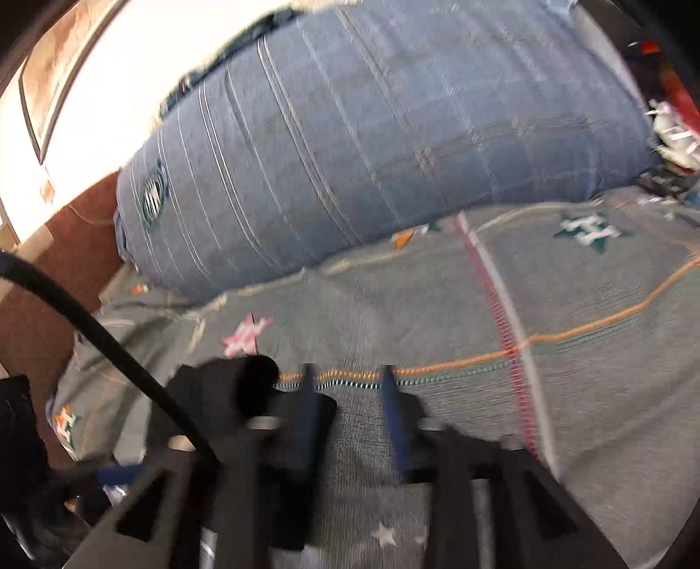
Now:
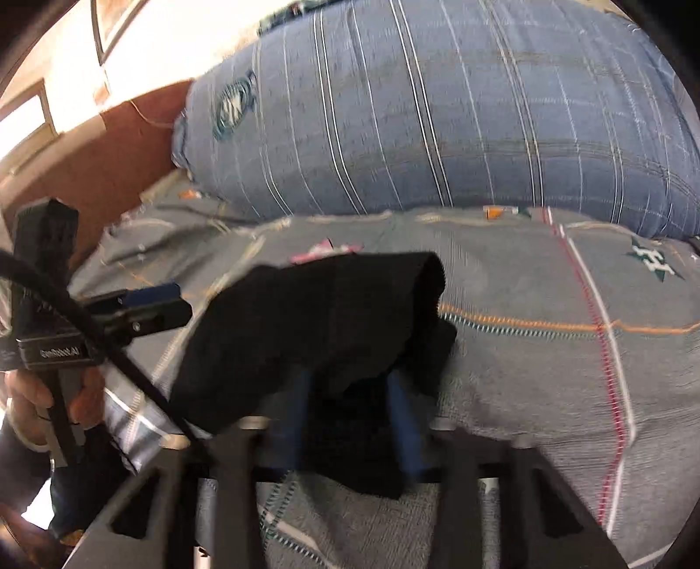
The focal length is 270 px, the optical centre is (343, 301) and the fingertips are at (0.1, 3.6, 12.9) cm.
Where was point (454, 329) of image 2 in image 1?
[338, 395]
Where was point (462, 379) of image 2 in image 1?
[343, 444]
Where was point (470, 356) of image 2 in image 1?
[353, 420]
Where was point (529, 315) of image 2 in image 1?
[425, 359]
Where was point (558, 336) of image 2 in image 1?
[457, 376]
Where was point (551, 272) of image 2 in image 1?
[457, 295]
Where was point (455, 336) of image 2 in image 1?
[338, 403]
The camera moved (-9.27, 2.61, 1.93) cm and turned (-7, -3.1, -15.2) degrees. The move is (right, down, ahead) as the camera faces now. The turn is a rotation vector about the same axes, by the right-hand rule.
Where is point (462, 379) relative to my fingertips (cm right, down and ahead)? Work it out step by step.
Same point in image 1: (343, 444)
Lens distortion: too large to triangulate
Estimated depth ≈ 17.0 cm
Right of the camera ≈ 8.3 cm
Down from the camera ≈ 5.4 cm
From the fingertips = (right, down, depth) - fingertips = (8.3, 5.4, 17.0) - (0.1, 3.6, 12.9) = (8.2, 1.8, 4.1) cm
If I closed now, would that point be between the fingertips? no
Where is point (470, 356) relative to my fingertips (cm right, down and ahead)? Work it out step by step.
Same point in image 1: (353, 420)
Lens distortion: too large to triangulate
Estimated depth ≈ 18.0 cm
Right of the camera ≈ 9.3 cm
Down from the camera ≈ 4.0 cm
From the fingertips = (right, down, depth) - fingertips = (9.3, 4.0, 18.0) - (0.1, 3.6, 12.9) = (9.2, 0.4, 5.1) cm
If I closed now, would that point be between the fingertips? no
